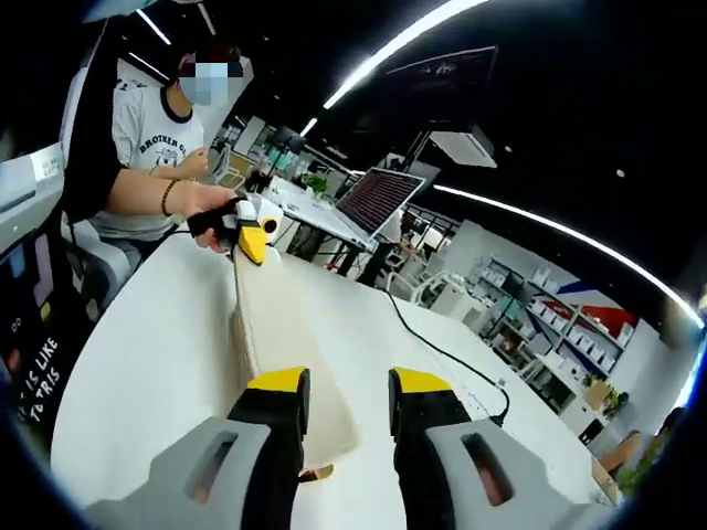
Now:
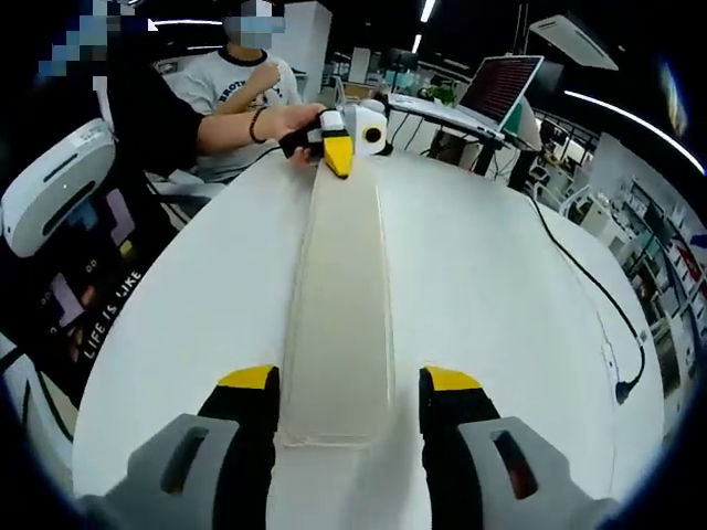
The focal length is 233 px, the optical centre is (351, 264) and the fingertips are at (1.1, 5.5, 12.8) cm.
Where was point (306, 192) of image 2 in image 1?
[215, 275]
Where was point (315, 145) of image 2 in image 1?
[229, 230]
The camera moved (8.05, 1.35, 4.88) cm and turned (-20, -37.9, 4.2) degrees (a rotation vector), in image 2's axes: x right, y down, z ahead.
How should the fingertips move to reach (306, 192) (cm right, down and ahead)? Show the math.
Match in image 1: (215, 275)
Lens distortion: too large to triangulate
Depth by eye ≈ 27.5 cm
Right of the camera ≈ -5.6 cm
Down from the camera ≈ -8.9 cm
From the fingertips = (right, down, depth) − fingertips = (-5.6, -8.9, 27.5) − (1.1, 5.5, 12.8) = (-6.7, -14.4, 14.7) cm
Between the fingers? no
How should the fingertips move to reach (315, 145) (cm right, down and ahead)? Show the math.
Match in image 1: (229, 230)
Lens distortion: too large to triangulate
Depth by eye ≈ 25.7 cm
Right of the camera ≈ -4.4 cm
Down from the camera ≈ -14.7 cm
From the fingertips = (right, down, depth) − fingertips = (-4.4, -14.7, 25.7) − (1.1, 5.5, 12.8) = (-5.5, -20.2, 12.9) cm
Between the fingers? no
